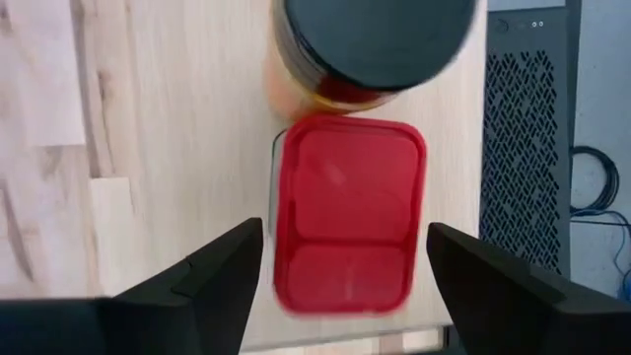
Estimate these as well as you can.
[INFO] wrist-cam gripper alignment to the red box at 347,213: 0.1 cm to the left and 1.0 cm up.
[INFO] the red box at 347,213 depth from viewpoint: 10.2 cm.
